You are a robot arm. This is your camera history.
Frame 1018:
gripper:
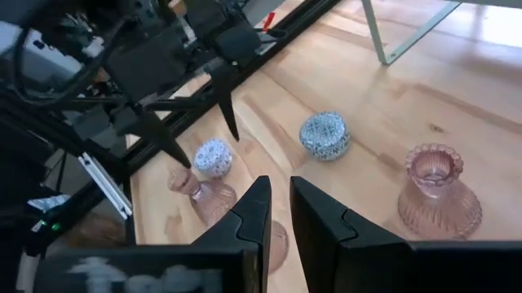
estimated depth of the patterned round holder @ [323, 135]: 34 cm
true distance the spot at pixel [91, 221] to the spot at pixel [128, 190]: 11 cm
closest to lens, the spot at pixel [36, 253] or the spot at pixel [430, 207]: The spot at pixel [430, 207]
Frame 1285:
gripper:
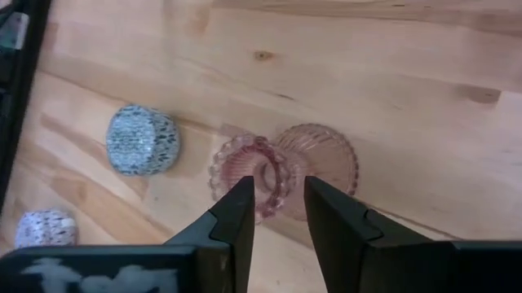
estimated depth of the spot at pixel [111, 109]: 30 cm
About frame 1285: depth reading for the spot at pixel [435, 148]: 16 cm
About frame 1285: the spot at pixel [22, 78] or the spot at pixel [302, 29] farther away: The spot at pixel [22, 78]
